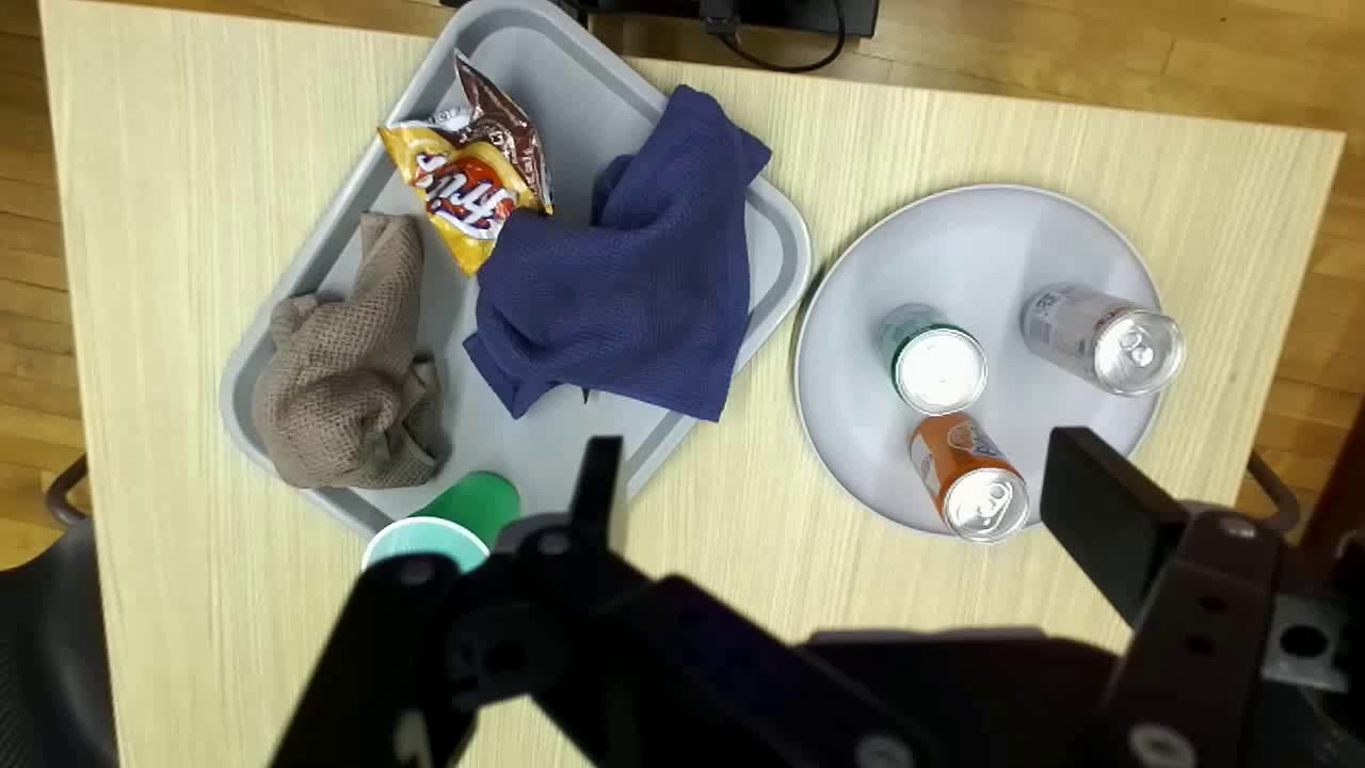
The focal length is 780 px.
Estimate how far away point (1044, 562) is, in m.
0.62
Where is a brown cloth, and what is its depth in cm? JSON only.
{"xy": [348, 396], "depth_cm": 53.1}
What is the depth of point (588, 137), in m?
0.55
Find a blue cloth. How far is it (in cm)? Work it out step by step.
Pixel: (613, 297)
Edge pixels: (498, 238), (748, 271)
Apparent span = √((748 - 498)² + (271 - 238)²) = 252 px
Physical span ≈ 17.6 cm
Distance = focal length × physical span / apparent span = 780 × 17.6 / 252 = 54.5 cm
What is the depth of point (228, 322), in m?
0.60
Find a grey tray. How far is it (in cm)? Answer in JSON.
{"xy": [590, 102], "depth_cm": 54.5}
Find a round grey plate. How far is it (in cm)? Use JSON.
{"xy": [988, 241], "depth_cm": 55.3}
